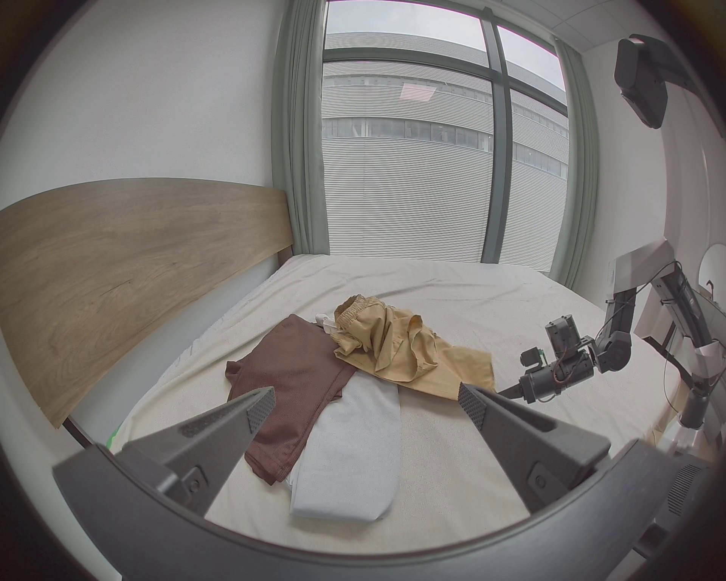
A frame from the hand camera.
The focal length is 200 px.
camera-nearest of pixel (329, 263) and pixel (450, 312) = pixel (450, 312)
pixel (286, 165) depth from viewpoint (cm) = 112.7
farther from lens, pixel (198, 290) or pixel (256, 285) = pixel (256, 285)
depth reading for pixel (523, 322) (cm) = 61.0
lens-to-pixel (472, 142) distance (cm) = 117.6
